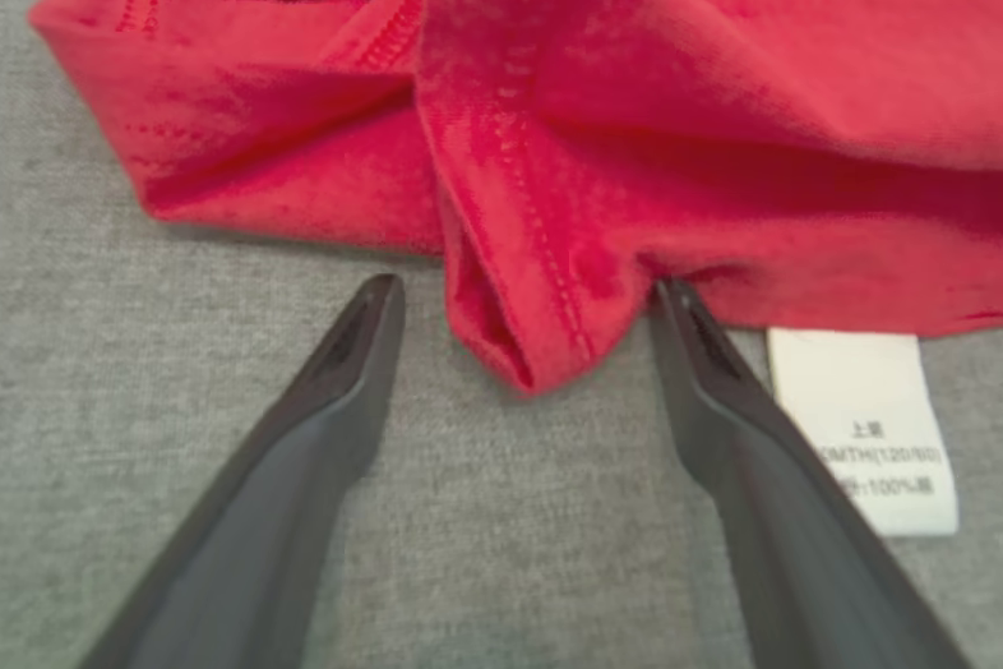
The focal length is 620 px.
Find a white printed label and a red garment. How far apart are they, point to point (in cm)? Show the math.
White printed label: pixel (850, 383), depth ≈ 10.0 cm
Red garment: pixel (964, 147), depth ≈ 8.9 cm
Offset across the image ≈ 3.8 cm
Depth offset = 10.0 - 8.9 = 1.1 cm
Total distance = √(offset across the image² + depth offset²) = √(3.8² + 1.1²) = 4.0 cm
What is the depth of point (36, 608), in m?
0.069
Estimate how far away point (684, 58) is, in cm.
8.3
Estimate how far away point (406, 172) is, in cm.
9.8
